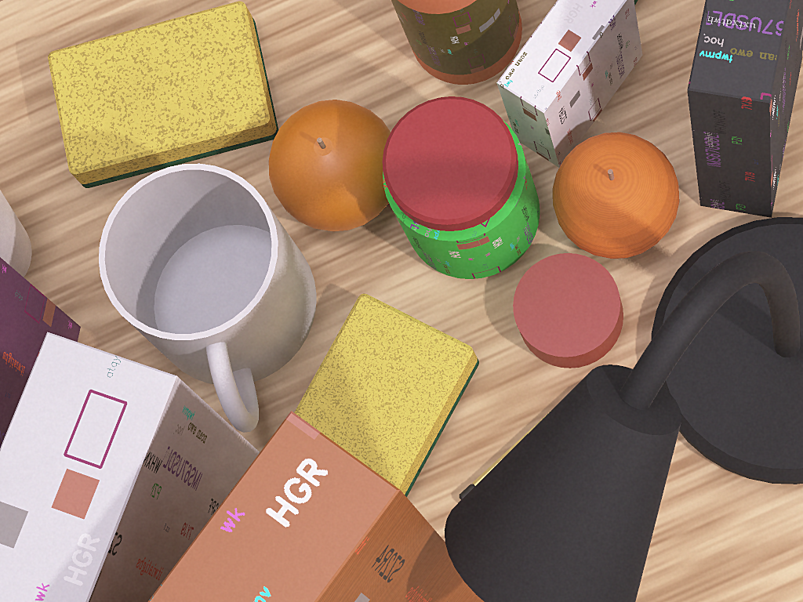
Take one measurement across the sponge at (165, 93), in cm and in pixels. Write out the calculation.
Actual size ~ 11.0 cm
Opposite edges: (59, 122), (264, 68)
Apparent size = sqrt((264 - 59)**2 + (122 - 68)**2) = 212 px
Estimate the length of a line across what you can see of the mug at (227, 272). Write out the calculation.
Actual size ~ 8.5 cm
Opposite edges: (155, 346), (278, 221)
Apparent size = sqrt((278 - 155)**2 + (346 - 221)**2) = 175 px
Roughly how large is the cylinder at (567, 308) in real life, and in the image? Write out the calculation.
Actual size ~ 5.7 cm
Opposite edges: (554, 254), (582, 366)
Apparent size = sqrt((582 - 554)**2 + (366 - 254)**2) = 115 px
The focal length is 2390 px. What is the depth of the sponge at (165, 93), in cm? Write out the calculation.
Depth = focal length * actual size / apparent size = 2390 * 11.0 / 212 = 124.0 cm
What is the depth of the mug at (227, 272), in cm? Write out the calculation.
Depth = focal length * actual size / apparent size = 2390 * 8.5 / 175 = 116.1 cm
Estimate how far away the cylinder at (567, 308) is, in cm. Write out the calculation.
Depth = focal length * actual size / apparent size = 2390 * 5.7 / 115 = 118.5 cm
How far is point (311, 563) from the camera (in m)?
0.87
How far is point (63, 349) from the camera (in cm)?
94.1
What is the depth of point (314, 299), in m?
1.21
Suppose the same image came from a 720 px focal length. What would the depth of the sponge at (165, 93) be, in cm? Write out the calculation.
Depth = focal length * actual size / apparent size = 720 * 11.0 / 212 = 37.4 cm
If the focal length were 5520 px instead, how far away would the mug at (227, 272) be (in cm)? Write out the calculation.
Depth = focal length * actual size / apparent size = 5520 * 8.5 / 175 = 268.1 cm
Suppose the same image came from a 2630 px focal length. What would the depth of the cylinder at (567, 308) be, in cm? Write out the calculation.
Depth = focal length * actual size / apparent size = 2630 * 5.7 / 115 = 130.4 cm
